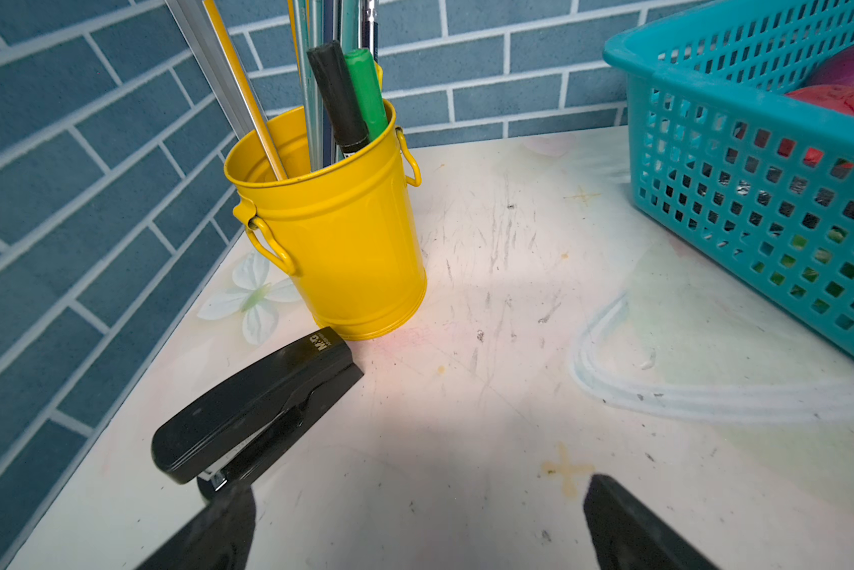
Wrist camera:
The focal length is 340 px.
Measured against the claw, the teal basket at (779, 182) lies right.
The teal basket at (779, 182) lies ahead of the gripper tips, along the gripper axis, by 10.5 centimetres.
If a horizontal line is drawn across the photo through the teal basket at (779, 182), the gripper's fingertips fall below it.
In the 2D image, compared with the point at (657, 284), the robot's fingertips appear lower.
